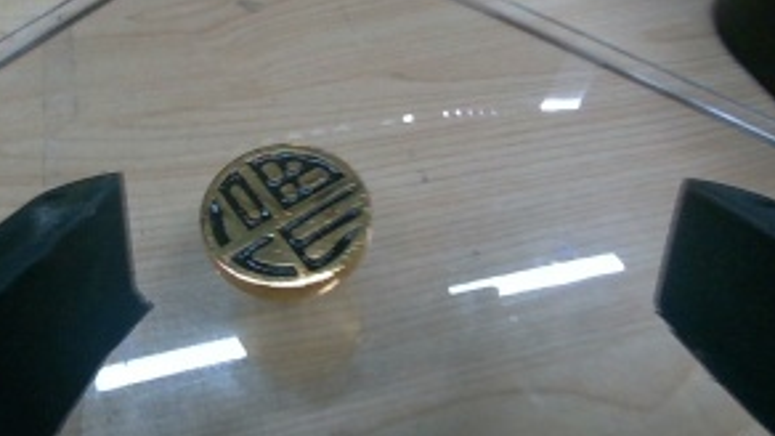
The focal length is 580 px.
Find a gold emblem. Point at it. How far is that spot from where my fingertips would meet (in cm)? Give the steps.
Where the fingertips would meet: pixel (391, 219), depth ≈ 11.4 cm
Gold emblem: pixel (285, 203), depth ≈ 11.1 cm
Ahead = object depth − fingertip depth = 11.1 − 11.4 = -0.3 cm
Right of the fingertips ≈ -2.1 cm
Down from the fingertips ≈ -0.3 cm
Total distance = √(ahead² + right² + down²) = √((-0.3)² + (-2.1)² + (-0.3)²) = 2.1 cm
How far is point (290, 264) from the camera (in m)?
0.10
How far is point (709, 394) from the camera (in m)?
0.12
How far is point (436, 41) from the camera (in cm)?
19.2
